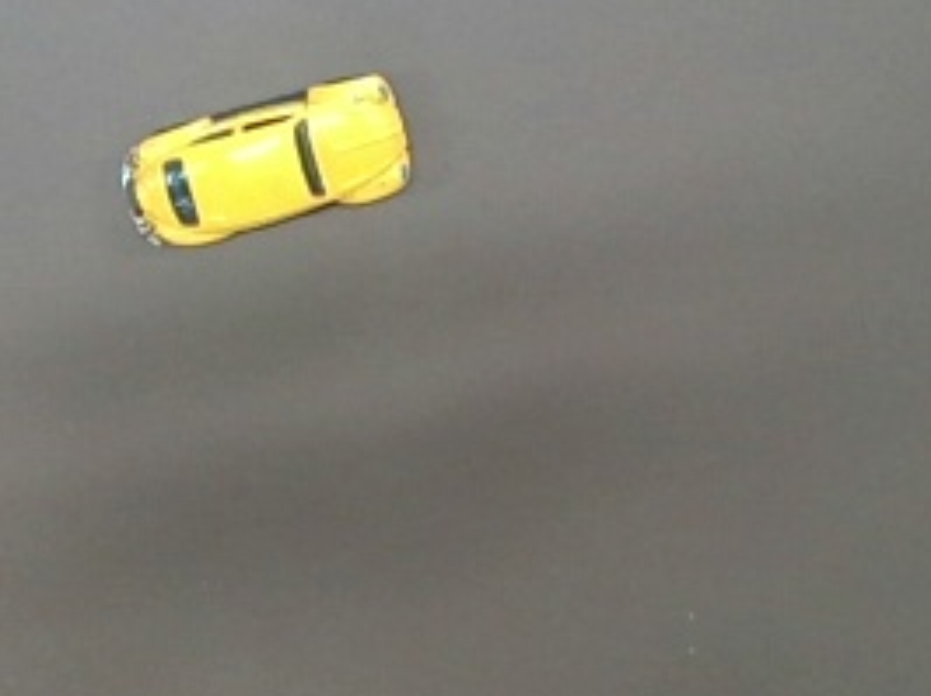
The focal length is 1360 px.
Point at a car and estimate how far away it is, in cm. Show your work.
Location: (215, 180)
Opposite edges: (126, 199), (404, 128)
Apparent span = √((404 − 126)² + (199 − 128)²) = 287 px
Actual span ≈ 11.0 cm
Depth = focal length × actual span ÷ apparent span = 1360 × 11.0 ÷ 287 = 52.1 cm
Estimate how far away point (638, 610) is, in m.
0.570
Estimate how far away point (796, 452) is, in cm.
55.7
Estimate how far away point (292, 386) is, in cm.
55.1
